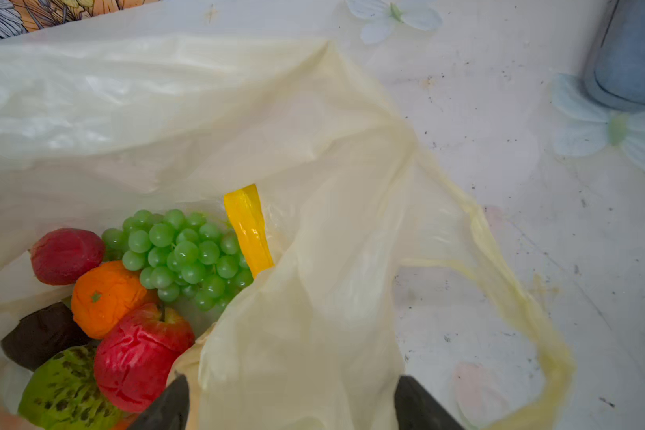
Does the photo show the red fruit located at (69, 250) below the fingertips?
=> No.
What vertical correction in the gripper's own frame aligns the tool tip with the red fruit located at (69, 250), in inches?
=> For the arm to point straight at the red fruit located at (69, 250), its up/down shift in the end effector's frame is 1.1 inches down.
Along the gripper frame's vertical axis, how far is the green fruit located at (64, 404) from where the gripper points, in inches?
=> The TCP, moving up or down in the gripper's frame to center on the green fruit located at (64, 404), needs to go 3.8 inches down.
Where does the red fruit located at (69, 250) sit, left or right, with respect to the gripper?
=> In this image, the red fruit located at (69, 250) sits on the gripper's left.
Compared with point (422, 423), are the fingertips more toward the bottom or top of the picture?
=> The fingertips are closer to the top edge than point (422, 423).
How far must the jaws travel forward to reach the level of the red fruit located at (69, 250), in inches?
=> To be level with the red fruit located at (69, 250), the gripper must still advance 6.0 inches.
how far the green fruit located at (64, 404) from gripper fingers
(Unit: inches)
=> The gap between the jaw tips and the green fruit located at (64, 404) is about 7.8 inches.
